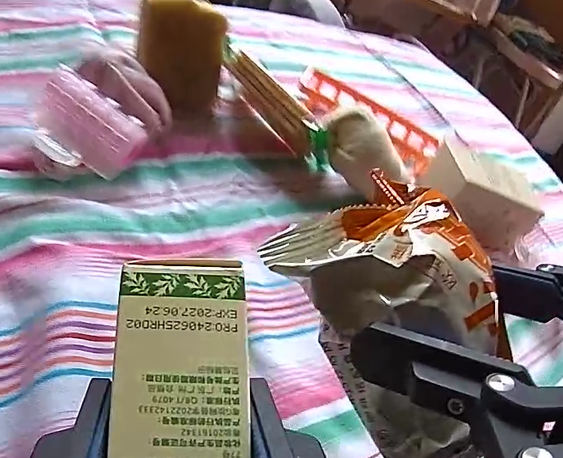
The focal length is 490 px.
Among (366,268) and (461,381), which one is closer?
(461,381)

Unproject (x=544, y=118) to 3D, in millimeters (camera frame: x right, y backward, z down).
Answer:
(1186, -1925, -491)

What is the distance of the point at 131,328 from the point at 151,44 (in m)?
0.259

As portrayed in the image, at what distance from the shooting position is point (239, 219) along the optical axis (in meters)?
0.283

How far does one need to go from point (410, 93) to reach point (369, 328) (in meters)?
0.464

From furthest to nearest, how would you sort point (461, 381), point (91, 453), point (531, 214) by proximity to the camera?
point (531, 214), point (461, 381), point (91, 453)

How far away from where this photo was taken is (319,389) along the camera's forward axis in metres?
0.223

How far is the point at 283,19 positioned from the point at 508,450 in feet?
1.820

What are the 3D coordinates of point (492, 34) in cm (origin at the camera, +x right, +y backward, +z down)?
(78.9, -156.7, -69.2)

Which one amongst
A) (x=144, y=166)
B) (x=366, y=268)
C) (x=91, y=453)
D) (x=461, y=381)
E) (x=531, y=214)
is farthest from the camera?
(x=531, y=214)

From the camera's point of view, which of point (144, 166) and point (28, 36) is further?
point (28, 36)

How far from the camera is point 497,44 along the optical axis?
5.148 feet

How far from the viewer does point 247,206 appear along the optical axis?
296mm

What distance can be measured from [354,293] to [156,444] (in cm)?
8.0

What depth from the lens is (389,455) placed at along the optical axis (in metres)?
0.154

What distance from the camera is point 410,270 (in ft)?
0.491

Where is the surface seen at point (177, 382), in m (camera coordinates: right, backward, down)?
(-0.022, -0.104, 0.034)

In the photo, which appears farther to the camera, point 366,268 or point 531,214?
point 531,214

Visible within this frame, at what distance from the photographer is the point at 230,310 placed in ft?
0.382

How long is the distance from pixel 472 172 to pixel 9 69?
349 mm

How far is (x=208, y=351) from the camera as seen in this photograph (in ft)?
0.360

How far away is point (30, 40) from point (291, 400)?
1.087 feet

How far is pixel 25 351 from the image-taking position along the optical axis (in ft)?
0.561
